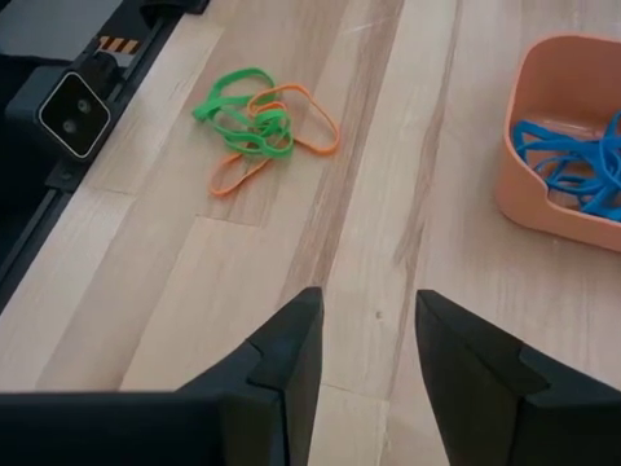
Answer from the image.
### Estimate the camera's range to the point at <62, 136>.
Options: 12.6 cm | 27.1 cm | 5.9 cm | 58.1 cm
27.1 cm

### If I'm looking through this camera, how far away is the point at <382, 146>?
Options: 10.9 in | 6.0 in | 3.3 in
10.9 in

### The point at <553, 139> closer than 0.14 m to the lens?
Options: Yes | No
No

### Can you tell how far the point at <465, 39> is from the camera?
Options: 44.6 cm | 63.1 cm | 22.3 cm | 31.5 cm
31.5 cm

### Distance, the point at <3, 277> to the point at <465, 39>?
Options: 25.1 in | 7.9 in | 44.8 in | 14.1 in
14.1 in

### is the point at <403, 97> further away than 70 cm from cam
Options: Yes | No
No

